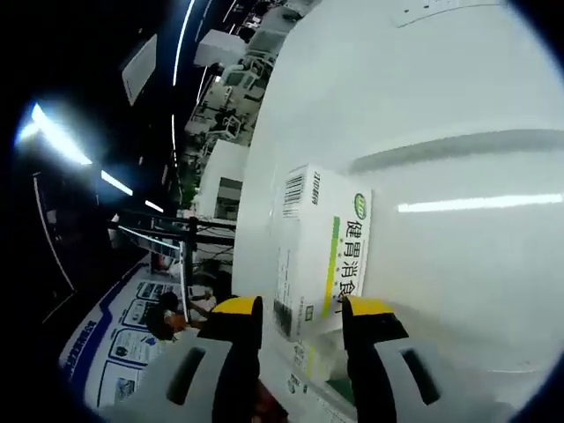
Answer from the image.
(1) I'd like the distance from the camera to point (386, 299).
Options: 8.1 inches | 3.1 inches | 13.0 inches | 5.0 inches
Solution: 5.0 inches
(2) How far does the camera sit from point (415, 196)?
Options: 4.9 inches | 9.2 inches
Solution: 4.9 inches
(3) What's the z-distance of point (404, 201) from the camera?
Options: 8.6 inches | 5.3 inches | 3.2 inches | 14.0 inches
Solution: 5.3 inches
